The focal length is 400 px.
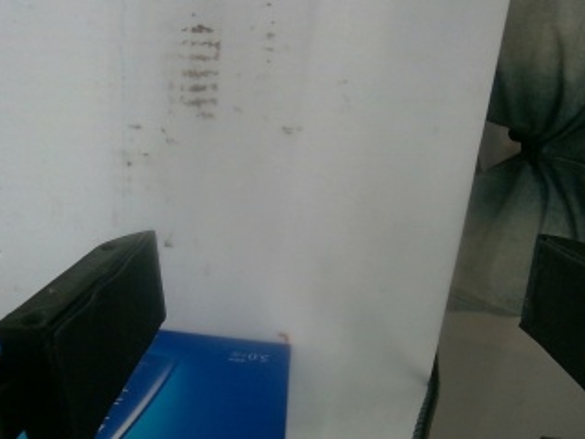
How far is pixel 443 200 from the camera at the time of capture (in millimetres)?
341

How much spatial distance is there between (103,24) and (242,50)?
0.364 ft

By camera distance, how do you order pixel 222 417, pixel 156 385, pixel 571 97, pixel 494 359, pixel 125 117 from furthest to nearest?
pixel 494 359, pixel 571 97, pixel 125 117, pixel 156 385, pixel 222 417

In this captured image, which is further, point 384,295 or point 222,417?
point 384,295

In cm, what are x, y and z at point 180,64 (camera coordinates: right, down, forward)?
(-9.0, -12.4, 32.1)

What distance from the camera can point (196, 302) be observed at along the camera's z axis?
36.5 centimetres

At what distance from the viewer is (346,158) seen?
1.097 feet

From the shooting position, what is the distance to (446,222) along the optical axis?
1.132ft

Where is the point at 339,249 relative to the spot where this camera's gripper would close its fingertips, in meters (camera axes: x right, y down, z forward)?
(0.029, 0.019, 0.239)

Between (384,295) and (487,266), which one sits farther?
(487,266)

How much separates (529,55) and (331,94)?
0.820ft

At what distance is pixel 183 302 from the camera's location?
14.40 inches

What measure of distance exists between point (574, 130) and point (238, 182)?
395 mm

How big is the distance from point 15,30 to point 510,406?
1.415 m

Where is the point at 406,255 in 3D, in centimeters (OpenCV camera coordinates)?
(10.2, 3.2, 35.2)

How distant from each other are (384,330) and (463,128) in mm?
192

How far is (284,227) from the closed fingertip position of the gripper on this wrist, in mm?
236

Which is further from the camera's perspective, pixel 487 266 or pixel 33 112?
pixel 487 266

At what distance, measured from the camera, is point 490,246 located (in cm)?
45.9

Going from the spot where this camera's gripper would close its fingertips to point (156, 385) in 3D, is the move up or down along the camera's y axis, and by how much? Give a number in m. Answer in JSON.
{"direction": "down", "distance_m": 0.116}

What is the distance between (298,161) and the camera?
1.102 feet

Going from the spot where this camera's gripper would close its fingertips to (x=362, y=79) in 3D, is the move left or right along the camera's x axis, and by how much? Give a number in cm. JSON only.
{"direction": "right", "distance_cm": 4.5}

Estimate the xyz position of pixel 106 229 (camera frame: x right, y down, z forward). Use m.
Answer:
(-0.163, 0.009, 0.352)

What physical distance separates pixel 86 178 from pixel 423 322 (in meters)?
0.326

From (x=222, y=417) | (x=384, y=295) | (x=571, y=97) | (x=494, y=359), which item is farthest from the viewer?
(x=494, y=359)

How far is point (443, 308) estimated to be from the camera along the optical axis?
0.363 meters

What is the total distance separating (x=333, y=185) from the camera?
340 millimetres
